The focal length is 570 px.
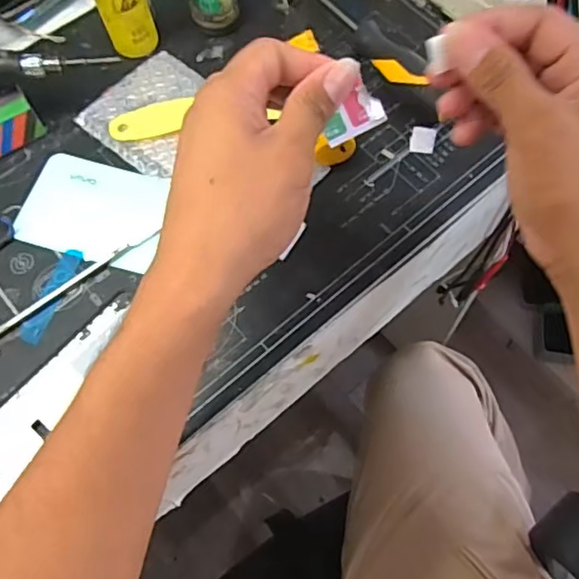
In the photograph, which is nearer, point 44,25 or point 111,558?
point 111,558

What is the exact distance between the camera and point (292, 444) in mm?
1119

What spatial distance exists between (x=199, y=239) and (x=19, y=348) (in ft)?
0.64

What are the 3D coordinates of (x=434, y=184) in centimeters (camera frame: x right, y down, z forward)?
(10.5, -7.5, 41.2)

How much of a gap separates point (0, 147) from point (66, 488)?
287mm

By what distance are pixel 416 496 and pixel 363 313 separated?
20.5 cm

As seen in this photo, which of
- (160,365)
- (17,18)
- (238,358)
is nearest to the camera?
(160,365)

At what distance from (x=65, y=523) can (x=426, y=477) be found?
0.37m

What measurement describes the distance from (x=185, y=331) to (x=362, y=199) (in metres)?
0.20

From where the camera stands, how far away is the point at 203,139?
0.27 m

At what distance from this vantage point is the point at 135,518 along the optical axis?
27.5 centimetres

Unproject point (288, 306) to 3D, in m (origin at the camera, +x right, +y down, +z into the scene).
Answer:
(0.000, 0.012, 0.386)

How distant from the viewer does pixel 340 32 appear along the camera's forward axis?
47.1cm

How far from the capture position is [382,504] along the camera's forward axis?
1.780 ft

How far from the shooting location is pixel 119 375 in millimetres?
258

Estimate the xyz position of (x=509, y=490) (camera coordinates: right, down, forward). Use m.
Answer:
(0.213, 0.195, 0.536)

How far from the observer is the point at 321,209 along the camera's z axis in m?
0.41

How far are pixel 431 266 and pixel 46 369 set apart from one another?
0.970ft

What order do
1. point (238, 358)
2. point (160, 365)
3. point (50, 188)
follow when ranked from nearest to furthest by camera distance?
point (160, 365) → point (238, 358) → point (50, 188)

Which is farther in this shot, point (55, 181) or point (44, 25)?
point (44, 25)

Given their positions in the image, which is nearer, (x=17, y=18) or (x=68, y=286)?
(x=68, y=286)

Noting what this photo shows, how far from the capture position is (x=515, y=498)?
0.54 meters

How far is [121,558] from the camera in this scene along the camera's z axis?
27.2cm
